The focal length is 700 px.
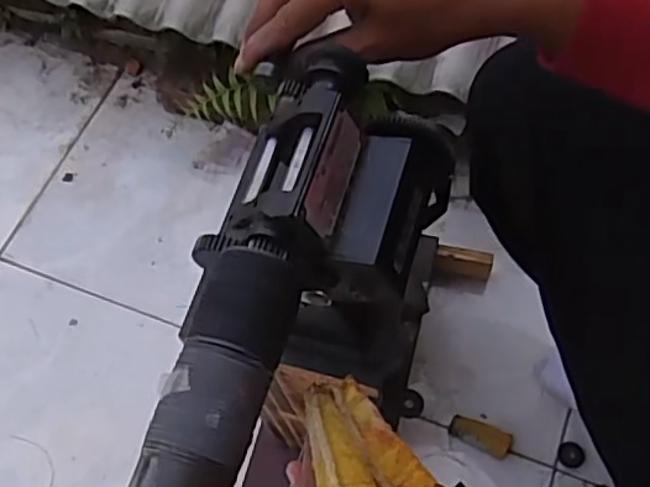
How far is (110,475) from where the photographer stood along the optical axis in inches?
33.26

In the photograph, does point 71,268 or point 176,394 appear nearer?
point 176,394

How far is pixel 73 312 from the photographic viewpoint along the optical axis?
0.942 m

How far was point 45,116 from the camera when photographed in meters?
1.110

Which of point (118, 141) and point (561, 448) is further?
point (118, 141)

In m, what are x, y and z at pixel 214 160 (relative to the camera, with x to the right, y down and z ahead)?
(-0.166, -0.125, 1.048)

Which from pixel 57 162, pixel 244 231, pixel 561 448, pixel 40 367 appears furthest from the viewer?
pixel 57 162

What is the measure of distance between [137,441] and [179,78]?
0.523m

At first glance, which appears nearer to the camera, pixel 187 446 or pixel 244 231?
pixel 187 446

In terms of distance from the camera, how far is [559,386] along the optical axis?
845 millimetres

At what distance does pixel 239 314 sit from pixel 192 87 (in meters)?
0.792

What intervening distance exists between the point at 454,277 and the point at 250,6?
45.6 cm

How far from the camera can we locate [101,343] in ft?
3.005

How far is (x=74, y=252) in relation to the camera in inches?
38.99

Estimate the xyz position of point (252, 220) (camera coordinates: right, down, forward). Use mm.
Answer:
(-36, -11, 346)

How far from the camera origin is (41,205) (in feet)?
3.374

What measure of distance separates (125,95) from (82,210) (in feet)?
0.716

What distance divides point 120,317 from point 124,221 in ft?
0.506

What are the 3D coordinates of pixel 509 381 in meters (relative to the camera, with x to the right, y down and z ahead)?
(0.228, 0.171, 0.859)

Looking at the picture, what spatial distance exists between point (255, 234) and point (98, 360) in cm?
64.6

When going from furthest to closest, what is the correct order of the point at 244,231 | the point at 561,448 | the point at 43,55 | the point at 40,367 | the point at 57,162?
the point at 43,55
the point at 57,162
the point at 40,367
the point at 561,448
the point at 244,231

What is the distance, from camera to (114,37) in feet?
3.804

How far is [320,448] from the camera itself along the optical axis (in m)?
0.320
